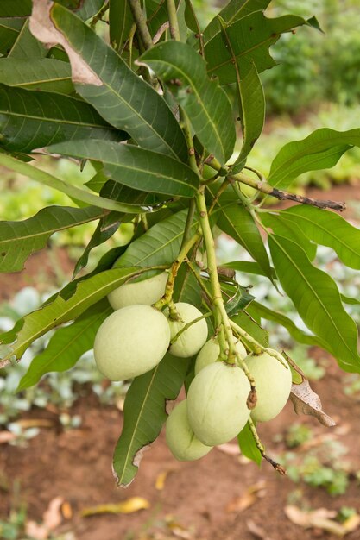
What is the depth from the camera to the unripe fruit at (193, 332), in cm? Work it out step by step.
Edges: (187, 302), (187, 358)
Real size parallel to the image plane: about 5.4 cm
Apparent size = 358 - 302 = 56 px
Focal length: about 630 px
Distance from the camera = focal length * real size / apparent size = 630 * 5.4 / 56 = 60.8 cm
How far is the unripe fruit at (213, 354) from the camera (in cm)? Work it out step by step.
Edges: (194, 369), (246, 351)
Real size parallel to the image plane: about 5.2 cm
Apparent size = sqrt((246 - 194)^2 + (369 - 351)^2) = 55 px
Distance from the camera = focal length * real size / apparent size = 630 * 5.2 / 55 = 59.6 cm
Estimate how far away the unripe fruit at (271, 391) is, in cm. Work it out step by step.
Edges: (264, 352), (272, 420)
Real size parallel to the image plane: about 6.3 cm
Apparent size = sqrt((272 - 264)^2 + (420 - 352)^2) = 68 px
Distance from the camera = focal length * real size / apparent size = 630 * 6.3 / 68 = 58.4 cm
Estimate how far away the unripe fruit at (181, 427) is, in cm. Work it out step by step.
Edges: (175, 405), (203, 457)
Real size parallel to the image plane: about 5.9 cm
Apparent size = sqrt((203 - 175)^2 + (457 - 405)^2) = 59 px
Distance from the camera = focal length * real size / apparent size = 630 * 5.9 / 59 = 63.0 cm
